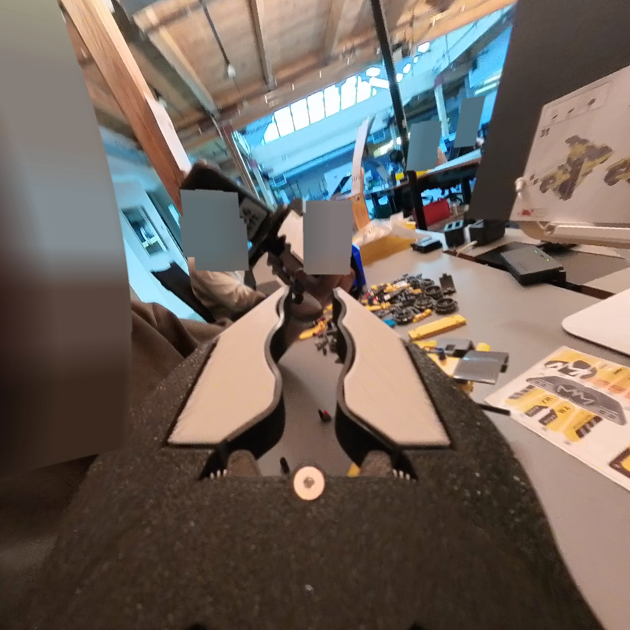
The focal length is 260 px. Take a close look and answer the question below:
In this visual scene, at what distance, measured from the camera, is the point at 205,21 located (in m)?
3.395

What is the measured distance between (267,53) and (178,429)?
576.0 cm

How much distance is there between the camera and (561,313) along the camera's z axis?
368 mm

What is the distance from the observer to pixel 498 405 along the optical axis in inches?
11.23

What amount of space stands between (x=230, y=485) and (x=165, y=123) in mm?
2359

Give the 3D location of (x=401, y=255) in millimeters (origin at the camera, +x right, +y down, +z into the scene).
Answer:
(282, -195, 862)

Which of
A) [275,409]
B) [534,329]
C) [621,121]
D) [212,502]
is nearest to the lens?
[212,502]

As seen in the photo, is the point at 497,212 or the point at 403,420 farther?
the point at 497,212

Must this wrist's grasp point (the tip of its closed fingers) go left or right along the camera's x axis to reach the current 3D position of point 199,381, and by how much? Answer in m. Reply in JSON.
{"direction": "left", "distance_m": 0.034}

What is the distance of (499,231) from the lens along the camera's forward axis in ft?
2.193

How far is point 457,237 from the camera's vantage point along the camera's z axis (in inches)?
29.00

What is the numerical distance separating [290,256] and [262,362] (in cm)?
10.6

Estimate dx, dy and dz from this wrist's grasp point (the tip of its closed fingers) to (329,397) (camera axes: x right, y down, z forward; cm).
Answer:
(2.2, 13.7, 24.3)

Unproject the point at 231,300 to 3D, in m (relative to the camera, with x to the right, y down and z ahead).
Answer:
(-0.348, -0.061, 1.106)

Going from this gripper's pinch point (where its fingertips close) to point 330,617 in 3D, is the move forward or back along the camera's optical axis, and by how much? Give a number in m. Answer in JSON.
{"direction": "back", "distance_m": 0.115}

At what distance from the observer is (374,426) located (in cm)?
6.7

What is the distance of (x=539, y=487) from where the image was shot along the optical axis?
213 millimetres

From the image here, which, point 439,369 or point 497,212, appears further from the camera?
point 497,212

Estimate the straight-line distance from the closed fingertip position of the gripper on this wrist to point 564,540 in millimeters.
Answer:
243

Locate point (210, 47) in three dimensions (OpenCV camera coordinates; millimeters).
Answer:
(-1534, -3915, 3868)

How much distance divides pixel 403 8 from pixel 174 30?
374.1 centimetres

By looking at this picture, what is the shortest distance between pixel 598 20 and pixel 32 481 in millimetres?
665

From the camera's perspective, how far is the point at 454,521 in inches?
1.85

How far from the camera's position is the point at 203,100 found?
4519 mm

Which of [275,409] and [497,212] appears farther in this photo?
[497,212]

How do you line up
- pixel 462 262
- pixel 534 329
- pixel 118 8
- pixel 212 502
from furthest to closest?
1. pixel 118 8
2. pixel 462 262
3. pixel 534 329
4. pixel 212 502

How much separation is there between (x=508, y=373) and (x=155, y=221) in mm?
5586
